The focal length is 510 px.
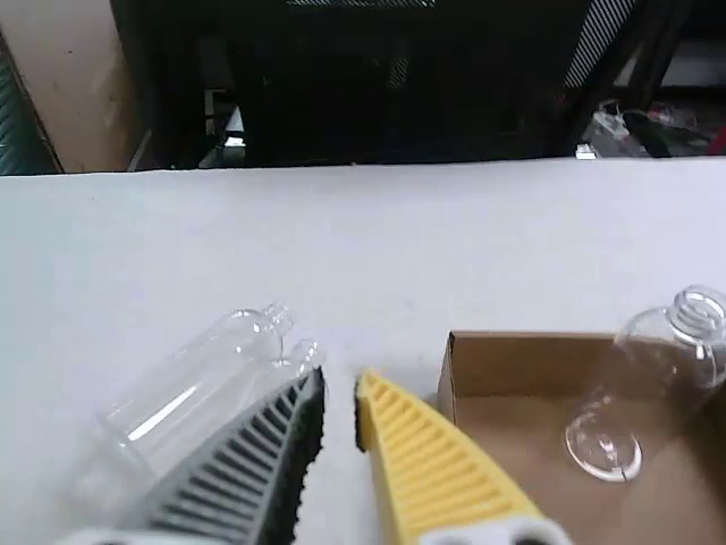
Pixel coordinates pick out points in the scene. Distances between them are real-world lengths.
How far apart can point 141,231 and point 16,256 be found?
92mm

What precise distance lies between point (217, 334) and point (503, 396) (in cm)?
18.3

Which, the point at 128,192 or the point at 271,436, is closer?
the point at 271,436

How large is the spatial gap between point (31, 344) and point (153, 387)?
9.7 cm

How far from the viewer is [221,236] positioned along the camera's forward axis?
0.402m

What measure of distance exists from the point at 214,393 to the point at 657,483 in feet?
0.800

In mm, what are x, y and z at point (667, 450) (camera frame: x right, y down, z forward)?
(163, 95, 276)

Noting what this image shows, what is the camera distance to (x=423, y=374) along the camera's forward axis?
308mm

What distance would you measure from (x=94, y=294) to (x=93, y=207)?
11.0cm

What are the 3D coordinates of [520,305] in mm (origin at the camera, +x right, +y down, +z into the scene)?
(103, 22, 343)

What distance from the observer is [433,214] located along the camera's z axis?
0.416 meters

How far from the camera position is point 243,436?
0.099 metres

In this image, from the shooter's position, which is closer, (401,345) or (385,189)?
(401,345)

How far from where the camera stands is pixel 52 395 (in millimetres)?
302

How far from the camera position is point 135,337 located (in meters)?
0.331

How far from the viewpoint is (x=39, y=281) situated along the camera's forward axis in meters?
0.373

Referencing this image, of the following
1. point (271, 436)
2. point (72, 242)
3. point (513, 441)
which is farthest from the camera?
point (72, 242)

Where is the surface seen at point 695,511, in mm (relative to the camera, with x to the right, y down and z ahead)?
(166, 119, 255)

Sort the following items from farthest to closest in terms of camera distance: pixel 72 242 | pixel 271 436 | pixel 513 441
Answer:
pixel 72 242, pixel 513 441, pixel 271 436

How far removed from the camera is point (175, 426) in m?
0.286

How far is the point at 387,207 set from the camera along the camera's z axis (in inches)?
16.67

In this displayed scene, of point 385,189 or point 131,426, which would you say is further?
point 385,189

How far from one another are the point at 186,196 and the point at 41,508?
0.857 ft
